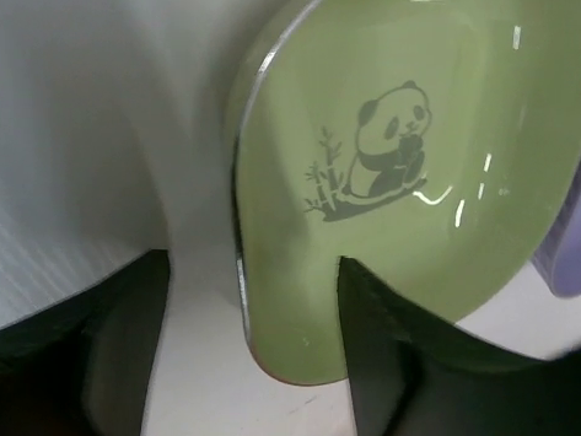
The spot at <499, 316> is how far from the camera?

~12.2 inches

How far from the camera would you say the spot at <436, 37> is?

~6.5 inches

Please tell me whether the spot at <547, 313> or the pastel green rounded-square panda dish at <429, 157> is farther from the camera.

the spot at <547, 313>

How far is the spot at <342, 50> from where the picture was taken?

~5.8 inches

